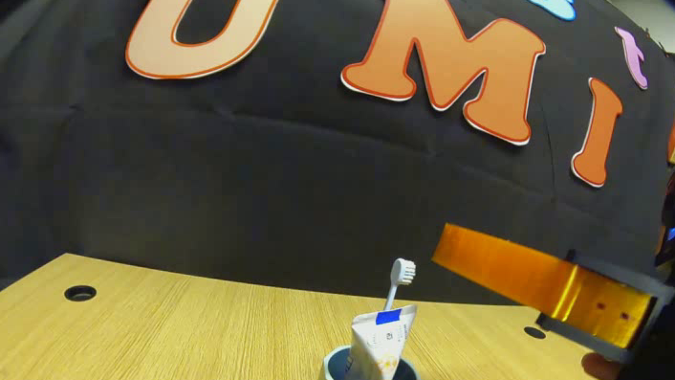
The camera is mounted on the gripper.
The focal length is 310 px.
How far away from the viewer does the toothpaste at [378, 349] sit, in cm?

I'd estimate 16.3 centimetres.

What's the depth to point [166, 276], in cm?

49.4 centimetres or so.

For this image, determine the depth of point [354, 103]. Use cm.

49.2 centimetres or so.

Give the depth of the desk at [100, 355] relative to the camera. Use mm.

It's roughly 235 millimetres from the lens.

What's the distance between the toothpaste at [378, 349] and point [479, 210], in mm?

My estimate is 467 millimetres.

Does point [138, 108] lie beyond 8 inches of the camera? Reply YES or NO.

YES

